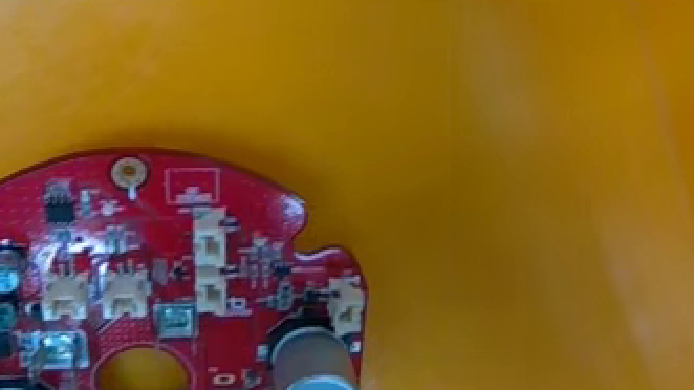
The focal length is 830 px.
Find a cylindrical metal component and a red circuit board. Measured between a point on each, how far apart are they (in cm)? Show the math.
Cylindrical metal component: pixel (315, 384), depth ≈ 15.4 cm
Red circuit board: pixel (210, 269), depth ≈ 15.3 cm
Offset in the image plane ≈ 2.9 cm
Depth offset = 15.4 - 15.3 = 0.1 cm
Distance = √(offset in the image plane² + depth offset²) = √(2.9² + 0.1²) = 2.9 cm
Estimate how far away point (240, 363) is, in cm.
17.0
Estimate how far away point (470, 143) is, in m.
0.17
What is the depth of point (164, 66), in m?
0.16
